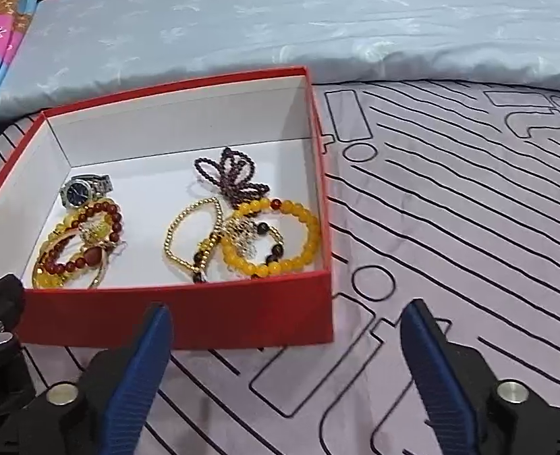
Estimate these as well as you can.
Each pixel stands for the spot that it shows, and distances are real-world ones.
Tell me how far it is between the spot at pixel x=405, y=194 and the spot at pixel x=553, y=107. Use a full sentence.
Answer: A string stretched from the spot at pixel x=405, y=194 to the spot at pixel x=553, y=107 would measure 8.4 inches.
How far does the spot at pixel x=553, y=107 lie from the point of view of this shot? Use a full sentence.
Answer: Along the camera's viewing axis, the spot at pixel x=553, y=107 is 13.3 inches out.
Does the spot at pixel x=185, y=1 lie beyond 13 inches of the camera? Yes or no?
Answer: yes
